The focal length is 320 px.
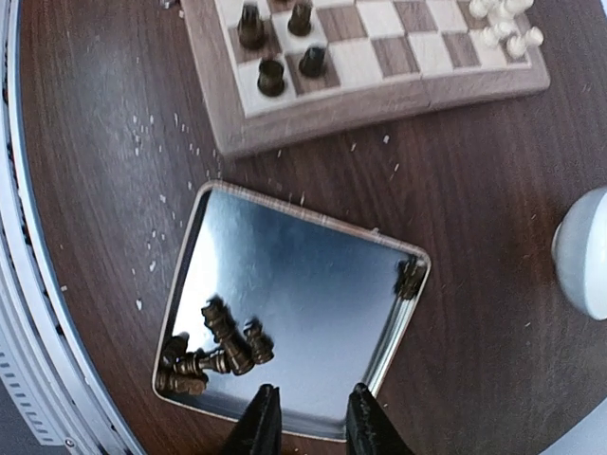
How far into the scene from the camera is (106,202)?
200mm

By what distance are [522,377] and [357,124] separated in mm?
307

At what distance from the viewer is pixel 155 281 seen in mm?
209

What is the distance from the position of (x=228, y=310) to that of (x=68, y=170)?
0.161 m

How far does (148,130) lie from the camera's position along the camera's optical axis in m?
0.200

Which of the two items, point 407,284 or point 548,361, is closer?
point 407,284

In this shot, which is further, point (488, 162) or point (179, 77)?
point (488, 162)

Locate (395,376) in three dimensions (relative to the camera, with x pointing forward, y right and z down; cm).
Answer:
(24.1, 7.3, 12.6)

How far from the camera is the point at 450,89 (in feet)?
0.653

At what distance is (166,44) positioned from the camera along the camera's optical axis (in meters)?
0.195

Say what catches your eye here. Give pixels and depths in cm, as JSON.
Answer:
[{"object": "tray", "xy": [303, 285], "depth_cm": 22.2}]

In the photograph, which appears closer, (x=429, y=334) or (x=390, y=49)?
(x=390, y=49)

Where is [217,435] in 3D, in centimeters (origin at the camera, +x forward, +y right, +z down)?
(22.5, -7.7, 17.8)

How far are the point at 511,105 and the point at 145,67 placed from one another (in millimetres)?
303

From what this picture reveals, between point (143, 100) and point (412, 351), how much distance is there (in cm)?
28.2

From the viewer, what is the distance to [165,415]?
218 millimetres

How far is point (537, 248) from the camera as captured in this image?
0.251 metres

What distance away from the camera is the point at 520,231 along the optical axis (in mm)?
246
